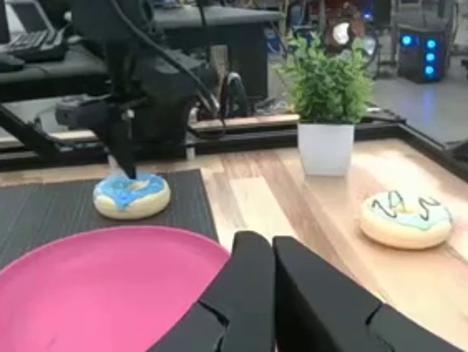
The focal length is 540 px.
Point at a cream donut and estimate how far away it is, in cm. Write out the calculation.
Location: (407, 220)
Edge pixels: (362, 211), (450, 231)
Size in pixels = √((450 − 362)² + (231 − 211)²) = 90 px
Actual size ≈ 7.8 cm
Depth = focal length × actual size / size in pixels = 540 × 7.8 / 90 = 46.8 cm
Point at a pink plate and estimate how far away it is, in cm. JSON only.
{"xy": [87, 301], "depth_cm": 41.9}
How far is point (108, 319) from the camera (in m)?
0.398
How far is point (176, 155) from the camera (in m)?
0.755
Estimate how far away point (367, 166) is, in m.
0.688
